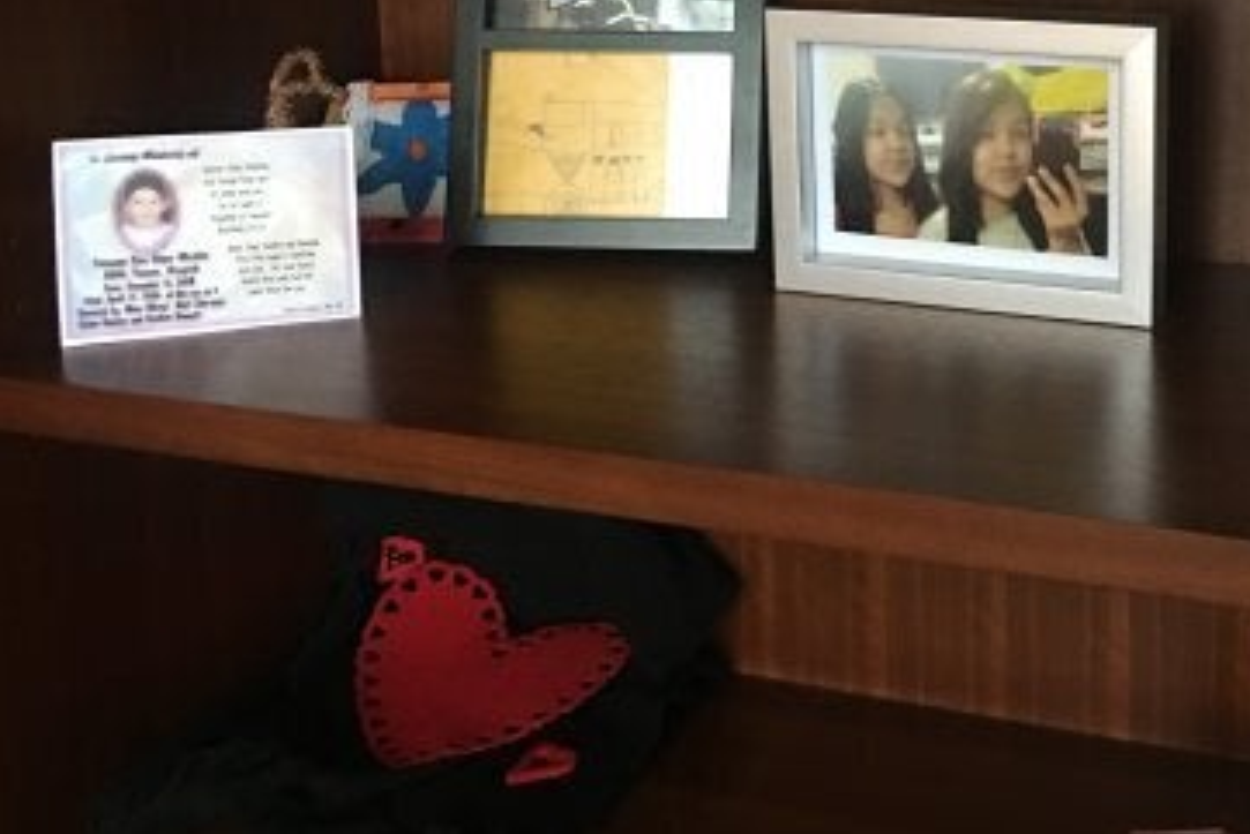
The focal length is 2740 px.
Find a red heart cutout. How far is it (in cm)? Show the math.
Pixel: (465, 666)
Opposite edges: (354, 662), (618, 669)
Size in pixels = sqrt((618 - 354)^2 + (669 - 662)^2) = 264 px
Real size ≈ 13.7 cm
Distance = focal length * real size / size in pixels = 2740 * 13.7 / 264 = 142.2 cm
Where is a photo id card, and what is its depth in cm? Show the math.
Pixel: (202, 233)
Opposite edges: (57, 247), (358, 219)
Size in pixels = sqrt((358 - 57)^2 + (247 - 219)^2) = 302 px
Real size ≈ 14.1 cm
Distance = focal length * real size / size in pixels = 2740 * 14.1 / 302 = 127.9 cm
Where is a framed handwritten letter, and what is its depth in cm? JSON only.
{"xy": [611, 43], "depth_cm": 138.7}
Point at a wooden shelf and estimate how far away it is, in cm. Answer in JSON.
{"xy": [1016, 461], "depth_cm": 112.5}
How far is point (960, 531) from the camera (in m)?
1.090
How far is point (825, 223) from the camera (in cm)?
132.3
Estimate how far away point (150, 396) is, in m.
1.205
